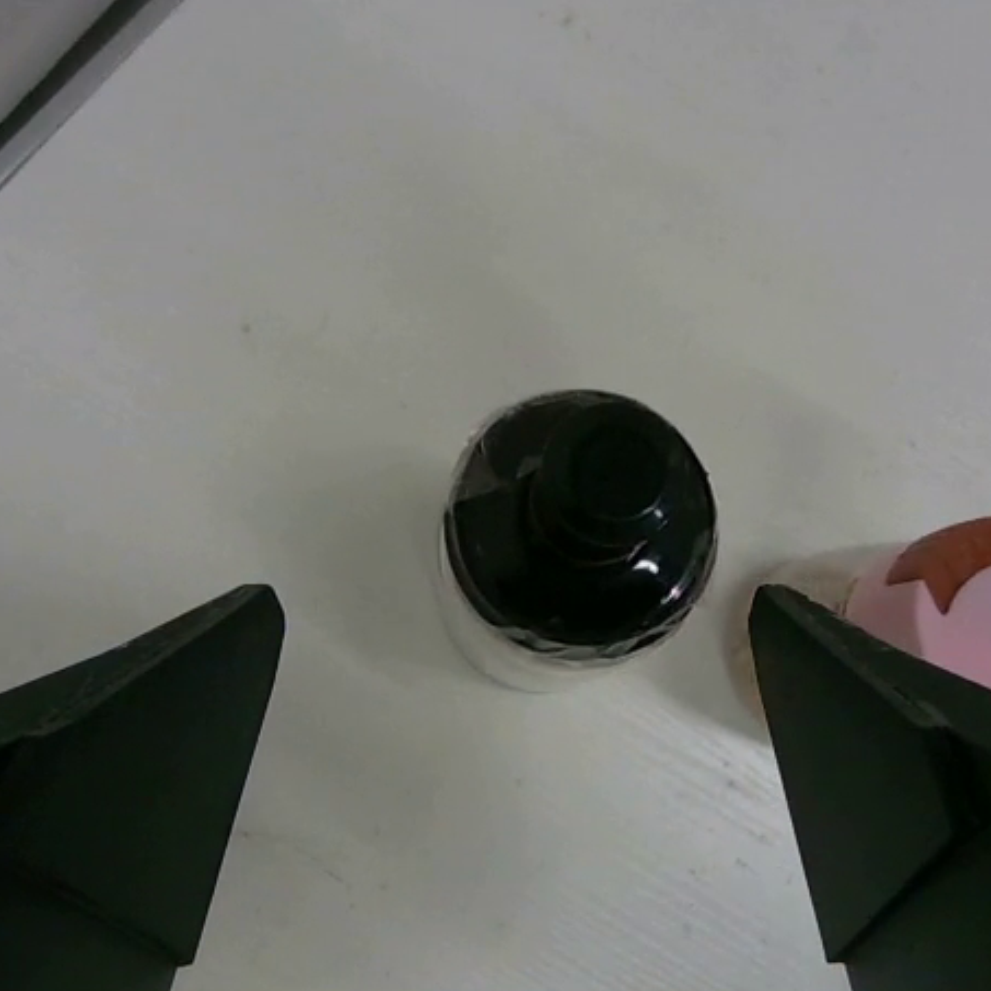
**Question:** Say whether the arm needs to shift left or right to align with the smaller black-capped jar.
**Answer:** Right.

